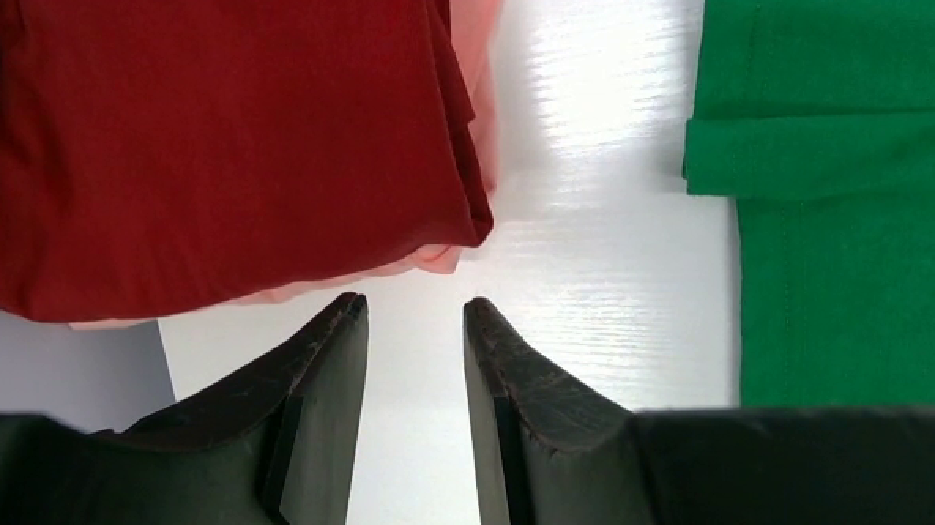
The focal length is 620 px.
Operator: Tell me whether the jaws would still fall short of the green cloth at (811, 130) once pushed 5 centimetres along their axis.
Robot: yes
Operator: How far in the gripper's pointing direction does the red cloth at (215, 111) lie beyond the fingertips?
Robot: 8.1 centimetres
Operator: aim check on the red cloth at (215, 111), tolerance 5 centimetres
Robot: no
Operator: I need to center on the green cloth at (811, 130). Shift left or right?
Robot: right
